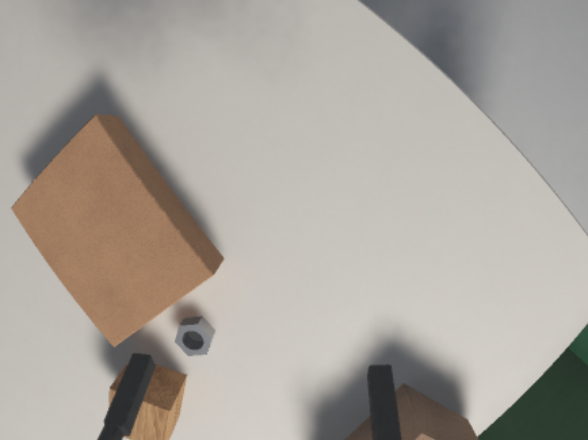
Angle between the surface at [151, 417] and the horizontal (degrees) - 0°
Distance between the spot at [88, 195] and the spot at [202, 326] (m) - 0.120 m
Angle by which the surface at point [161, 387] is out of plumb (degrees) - 0°
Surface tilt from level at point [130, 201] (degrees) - 0°
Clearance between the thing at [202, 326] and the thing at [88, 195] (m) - 0.018 m
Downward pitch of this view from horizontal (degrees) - 78°
